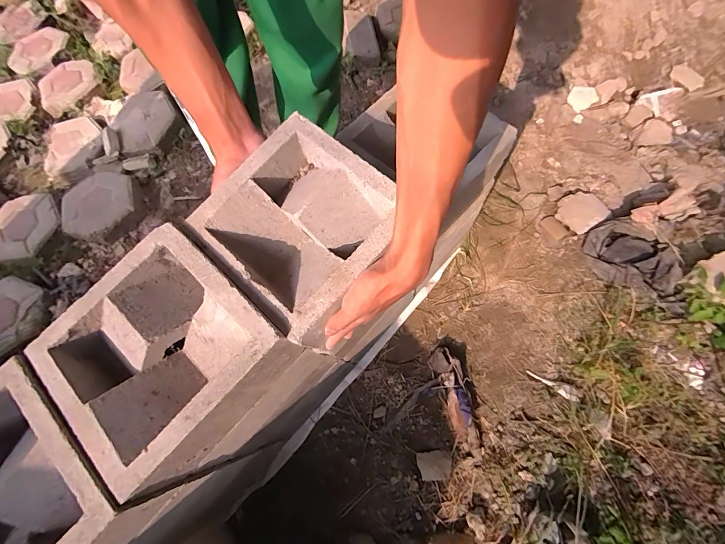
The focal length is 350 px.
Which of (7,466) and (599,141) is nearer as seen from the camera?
(7,466)

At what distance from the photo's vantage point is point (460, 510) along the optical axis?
698 millimetres

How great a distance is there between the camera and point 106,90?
113.3cm

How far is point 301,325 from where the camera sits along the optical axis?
1.184ft

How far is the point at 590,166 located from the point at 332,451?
100.2 cm

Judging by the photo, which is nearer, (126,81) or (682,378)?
(682,378)

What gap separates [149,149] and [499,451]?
1200 millimetres

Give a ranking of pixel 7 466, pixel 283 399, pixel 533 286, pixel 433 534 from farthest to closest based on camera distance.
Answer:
pixel 533 286 > pixel 433 534 > pixel 283 399 > pixel 7 466

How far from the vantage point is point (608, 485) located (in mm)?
674

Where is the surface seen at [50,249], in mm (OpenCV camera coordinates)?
(-826, -59, 936)

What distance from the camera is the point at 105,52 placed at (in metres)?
1.166

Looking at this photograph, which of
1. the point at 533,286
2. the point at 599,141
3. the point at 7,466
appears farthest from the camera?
the point at 599,141

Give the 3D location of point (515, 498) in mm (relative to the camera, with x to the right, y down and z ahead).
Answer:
(298, 442, 691)

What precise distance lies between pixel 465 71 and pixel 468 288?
2.223 feet

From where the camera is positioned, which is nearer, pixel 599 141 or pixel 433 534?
pixel 433 534

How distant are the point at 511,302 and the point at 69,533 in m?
0.831

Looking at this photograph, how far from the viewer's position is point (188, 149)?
41.15 inches

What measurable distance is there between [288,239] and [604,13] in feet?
5.070

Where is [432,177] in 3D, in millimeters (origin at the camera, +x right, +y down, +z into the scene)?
(57, -77, 288)

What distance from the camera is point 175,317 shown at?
394mm

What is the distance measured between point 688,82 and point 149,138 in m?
1.661

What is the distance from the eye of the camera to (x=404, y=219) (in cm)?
32.8

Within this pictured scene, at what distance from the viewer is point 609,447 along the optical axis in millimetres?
696
